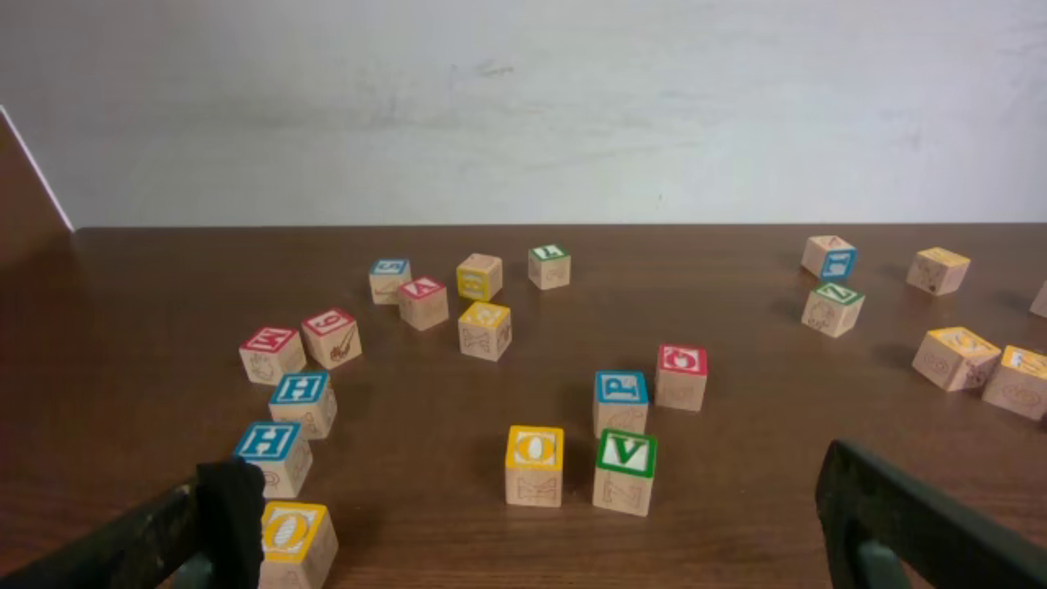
Query: Edge to edge, how wide is the cube at <535, 442>?
[A] 92 millimeters [B] 29 millimeters [C] 51 millimeters
Result: [B] 29 millimeters
